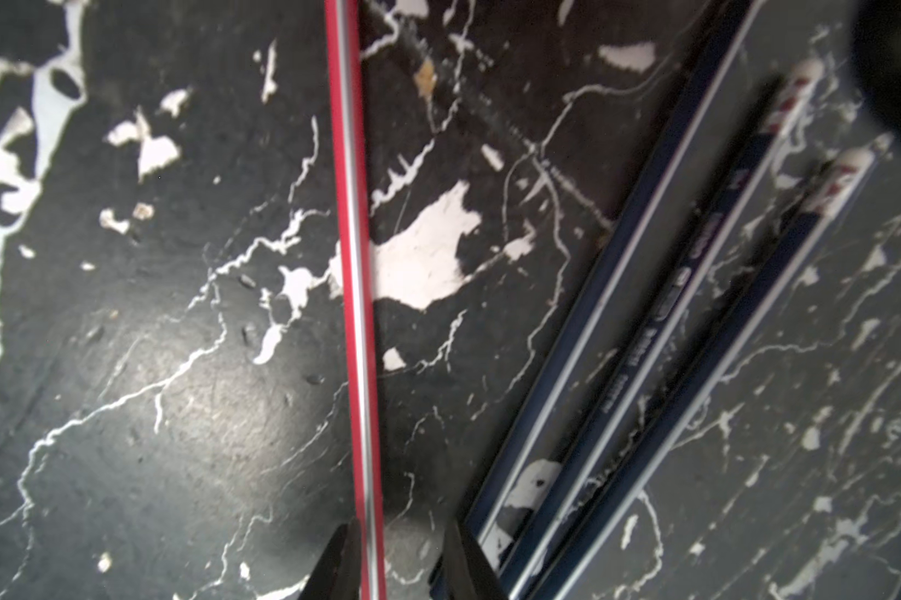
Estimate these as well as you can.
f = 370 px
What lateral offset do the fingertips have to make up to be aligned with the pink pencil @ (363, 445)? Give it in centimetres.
Left by 1.2 cm.

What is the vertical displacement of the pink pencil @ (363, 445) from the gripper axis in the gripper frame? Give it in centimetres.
Up by 1.9 cm.

